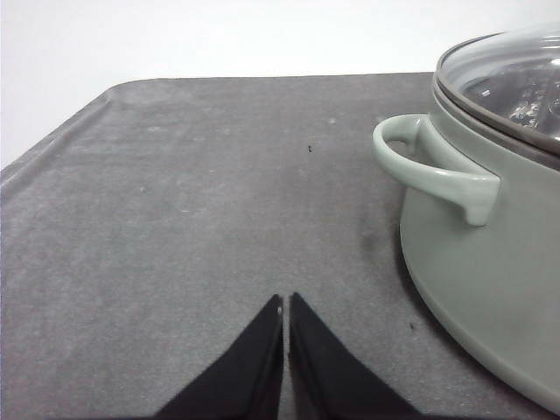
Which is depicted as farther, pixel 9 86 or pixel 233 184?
pixel 9 86

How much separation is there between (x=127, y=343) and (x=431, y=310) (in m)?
0.195

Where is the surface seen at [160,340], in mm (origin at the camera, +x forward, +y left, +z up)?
(258, 84, -85)

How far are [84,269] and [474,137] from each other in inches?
11.49

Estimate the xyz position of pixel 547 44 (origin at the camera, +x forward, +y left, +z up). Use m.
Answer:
(0.285, -0.183, 0.118)

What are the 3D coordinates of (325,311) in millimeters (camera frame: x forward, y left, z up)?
(271, -24, -70)

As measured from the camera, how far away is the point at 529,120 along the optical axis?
0.991 ft

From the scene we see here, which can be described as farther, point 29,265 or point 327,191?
point 327,191

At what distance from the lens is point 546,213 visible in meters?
0.153

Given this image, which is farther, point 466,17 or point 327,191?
point 466,17

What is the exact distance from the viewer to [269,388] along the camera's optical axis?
87 mm

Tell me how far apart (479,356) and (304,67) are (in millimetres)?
602

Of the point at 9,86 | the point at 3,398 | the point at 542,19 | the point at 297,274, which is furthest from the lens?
the point at 9,86

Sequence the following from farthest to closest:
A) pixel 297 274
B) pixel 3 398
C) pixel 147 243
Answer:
pixel 147 243, pixel 297 274, pixel 3 398

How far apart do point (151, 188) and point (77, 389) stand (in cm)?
22.4

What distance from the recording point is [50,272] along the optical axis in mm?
315

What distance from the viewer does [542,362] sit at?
6.91 inches

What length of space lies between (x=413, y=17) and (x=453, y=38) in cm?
8.0

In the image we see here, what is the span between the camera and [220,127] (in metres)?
0.544

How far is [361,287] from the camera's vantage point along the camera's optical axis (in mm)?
288

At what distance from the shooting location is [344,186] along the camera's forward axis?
402mm

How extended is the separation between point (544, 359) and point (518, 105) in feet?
0.644

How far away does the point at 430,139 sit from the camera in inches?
8.15
